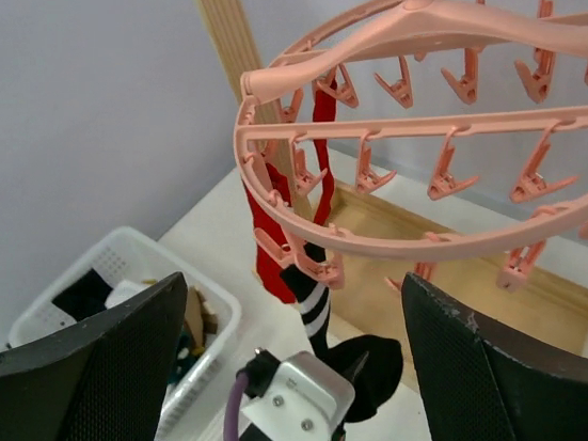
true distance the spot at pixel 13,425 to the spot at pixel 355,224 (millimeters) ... 725
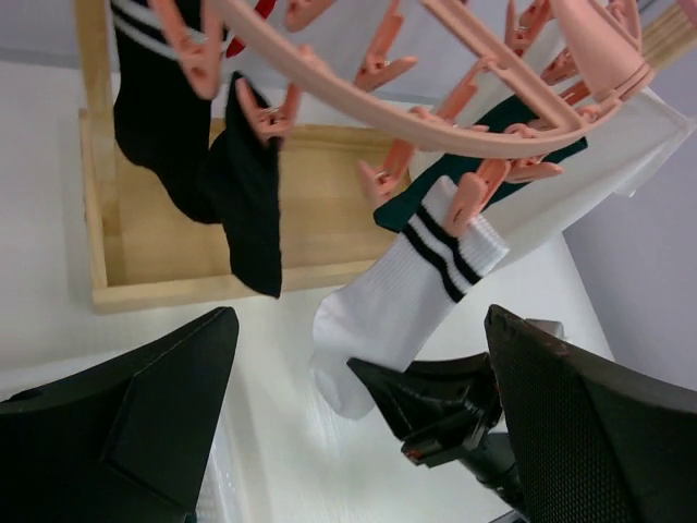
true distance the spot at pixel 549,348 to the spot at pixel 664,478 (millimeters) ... 43
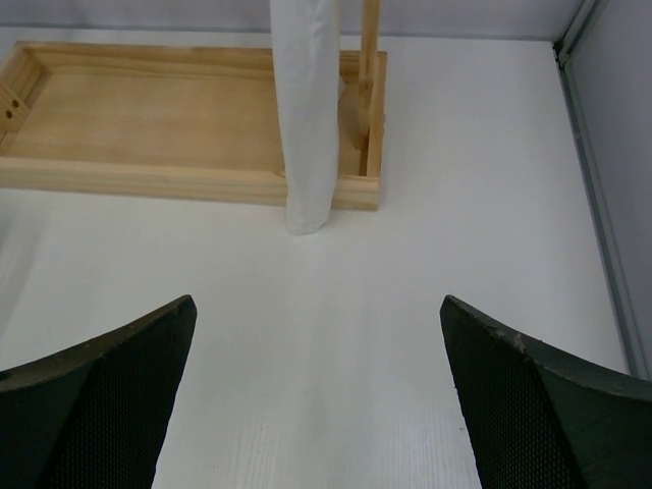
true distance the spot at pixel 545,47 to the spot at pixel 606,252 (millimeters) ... 363
